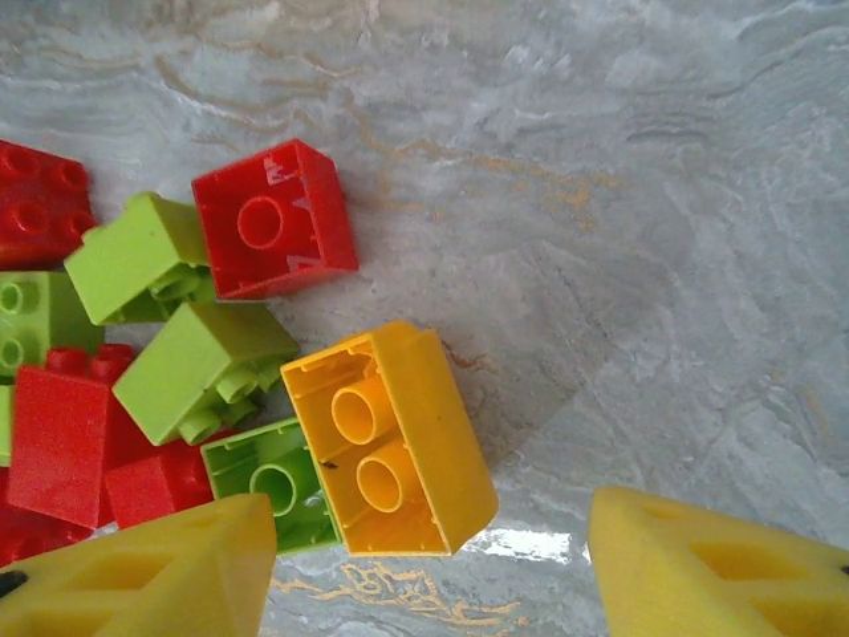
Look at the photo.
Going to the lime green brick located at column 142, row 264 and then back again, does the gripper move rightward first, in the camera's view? no
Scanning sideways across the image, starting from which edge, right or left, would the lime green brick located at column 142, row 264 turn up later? right
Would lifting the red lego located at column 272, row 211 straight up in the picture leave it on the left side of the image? yes
